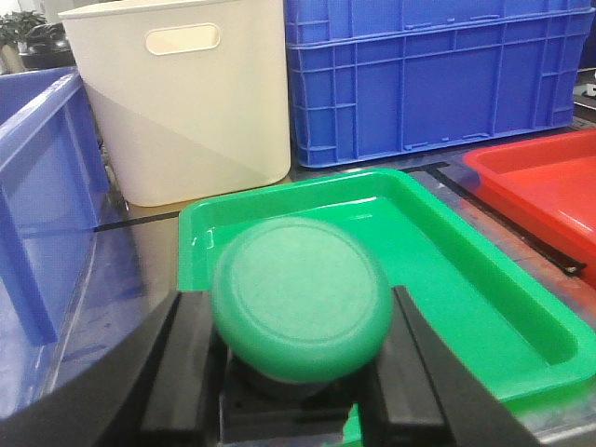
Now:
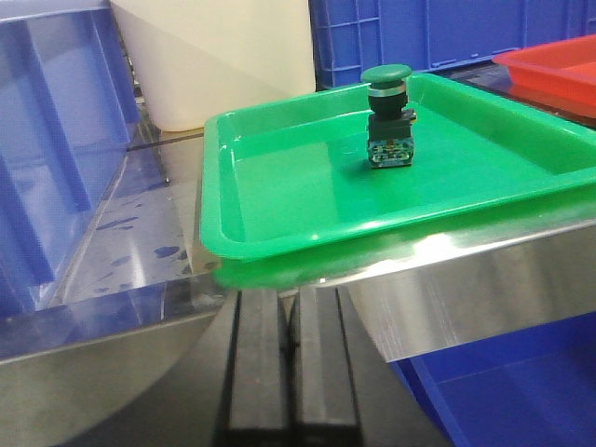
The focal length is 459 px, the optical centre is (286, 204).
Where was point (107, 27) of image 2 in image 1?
[78, 103]
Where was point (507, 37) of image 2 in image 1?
[477, 123]
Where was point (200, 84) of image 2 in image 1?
[174, 164]
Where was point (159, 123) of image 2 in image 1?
[129, 198]
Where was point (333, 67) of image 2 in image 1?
[309, 146]
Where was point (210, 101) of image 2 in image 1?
[184, 181]
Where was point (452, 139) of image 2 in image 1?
[423, 263]
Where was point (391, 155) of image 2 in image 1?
hidden
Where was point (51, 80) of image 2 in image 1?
[20, 212]
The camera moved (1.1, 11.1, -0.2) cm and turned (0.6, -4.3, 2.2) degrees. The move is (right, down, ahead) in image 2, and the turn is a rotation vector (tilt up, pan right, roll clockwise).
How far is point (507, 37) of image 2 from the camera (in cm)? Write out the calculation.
In image 1: (477, 123)
Lens distortion: small
With the camera's turn undone = (477, 123) rotated by (-0.6, 4.3, -2.2) degrees = (515, 117)
Parallax in y = 117 - 37 = 80 px
Pixels from centre = 117 - 204 = -87 px
Depth = (focal length * move down - pixels from centre * move ahead) / parallax = (459 * 11.1 - (-87) * (-0.2)) / 80 = (5094.9 - 17.4) / 80 = 5077.5 / 80 = 63.5 cm
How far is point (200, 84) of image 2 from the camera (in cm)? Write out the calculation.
In image 1: (174, 164)
Lens distortion: small
With the camera's turn undone = (174, 164) rotated by (-0.6, 4.3, -2.2) degrees = (209, 173)
Parallax in y = 173 - 84 = 89 px
Pixels from centre = 173 - 204 = -31 px
Depth = (focal length * move down - pixels from centre * move ahead) / parallax = (459 * 11.1 - (-31) * (-0.2)) / 89 = (5094.9 - 6.2) / 89 = 5088.7 / 89 = 57.2 cm
